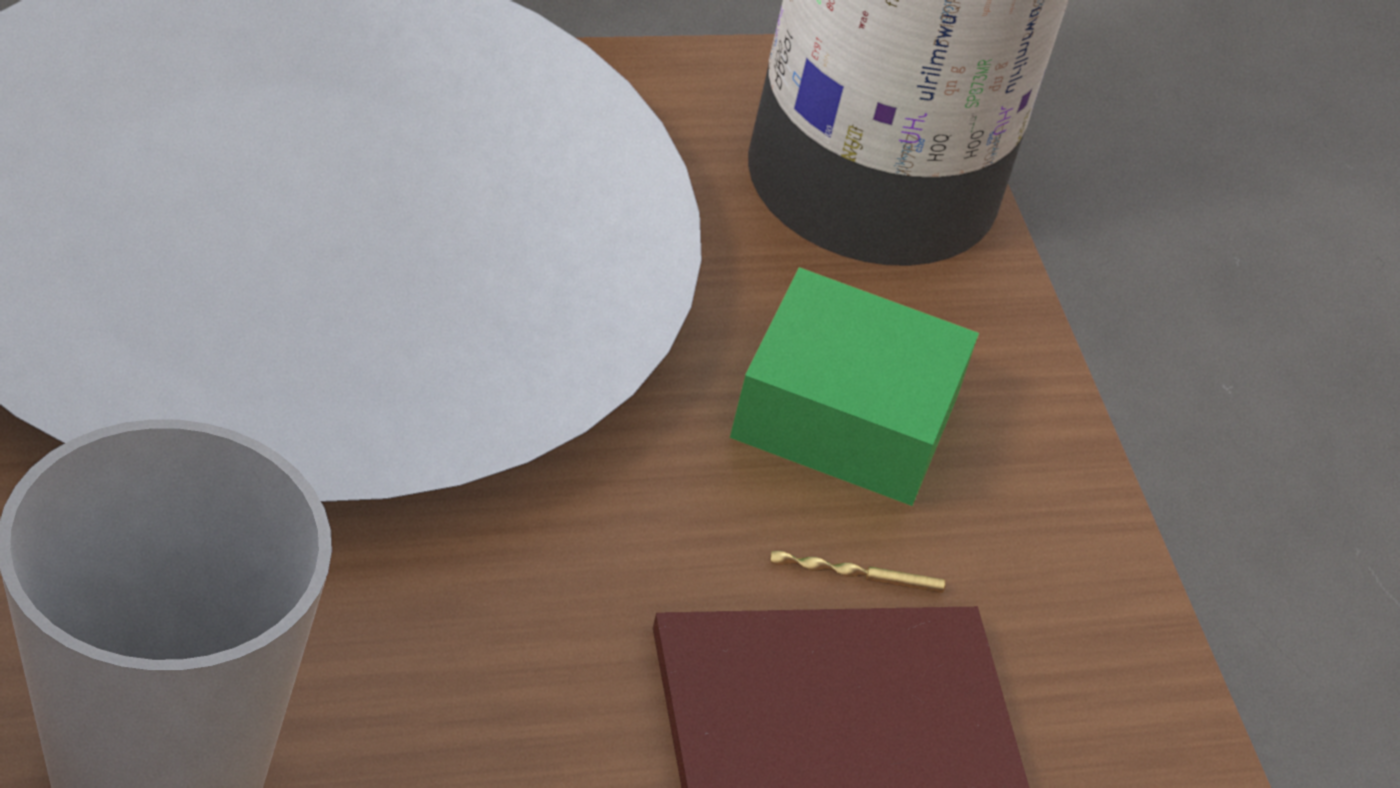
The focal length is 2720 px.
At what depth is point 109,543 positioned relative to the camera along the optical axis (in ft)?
2.256

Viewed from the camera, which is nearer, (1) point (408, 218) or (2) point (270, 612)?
(2) point (270, 612)

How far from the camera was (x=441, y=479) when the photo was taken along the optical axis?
773 millimetres

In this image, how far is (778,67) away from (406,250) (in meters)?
0.135

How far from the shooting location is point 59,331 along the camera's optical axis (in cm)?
80.5

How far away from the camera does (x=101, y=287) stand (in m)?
0.827

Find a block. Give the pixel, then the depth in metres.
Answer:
(853, 386), 0.817 metres

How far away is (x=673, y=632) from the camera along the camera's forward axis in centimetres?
76.7

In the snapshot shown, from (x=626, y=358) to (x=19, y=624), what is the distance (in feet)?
0.790

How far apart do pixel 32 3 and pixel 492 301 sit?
18.5cm

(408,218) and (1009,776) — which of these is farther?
(408,218)

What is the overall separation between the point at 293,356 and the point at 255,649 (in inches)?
8.11

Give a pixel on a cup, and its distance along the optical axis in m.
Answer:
(162, 586), 0.703 m

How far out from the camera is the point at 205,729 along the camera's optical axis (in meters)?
0.646

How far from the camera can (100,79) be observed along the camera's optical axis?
0.884 m

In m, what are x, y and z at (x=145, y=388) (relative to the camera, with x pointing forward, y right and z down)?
(0.796, -0.163, -0.002)

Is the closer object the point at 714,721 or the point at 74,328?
the point at 714,721

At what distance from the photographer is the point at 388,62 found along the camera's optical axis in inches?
36.01

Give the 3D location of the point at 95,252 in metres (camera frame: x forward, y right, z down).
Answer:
(0.837, -0.186, -0.044)
